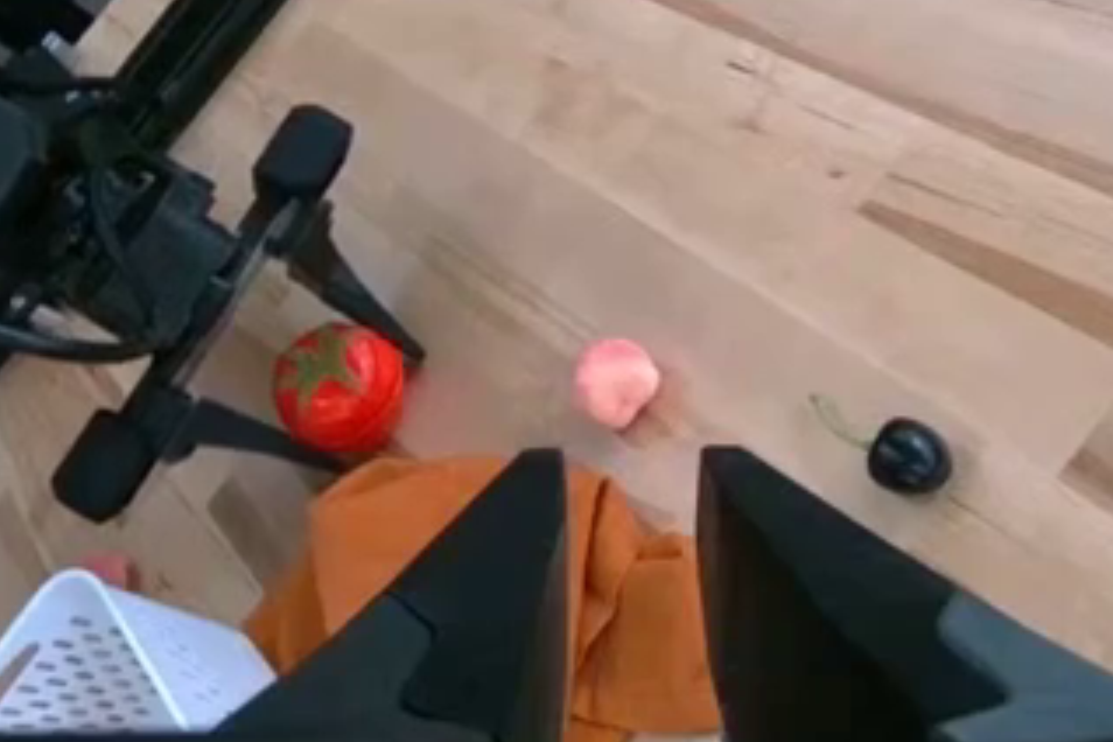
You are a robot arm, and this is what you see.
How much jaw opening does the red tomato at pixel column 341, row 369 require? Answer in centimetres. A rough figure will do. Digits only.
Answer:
5
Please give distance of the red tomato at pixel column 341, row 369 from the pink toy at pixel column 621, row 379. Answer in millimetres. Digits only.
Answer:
124
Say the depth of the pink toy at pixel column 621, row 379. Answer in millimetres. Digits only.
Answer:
417
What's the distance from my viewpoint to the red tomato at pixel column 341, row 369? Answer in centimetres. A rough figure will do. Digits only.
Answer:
47
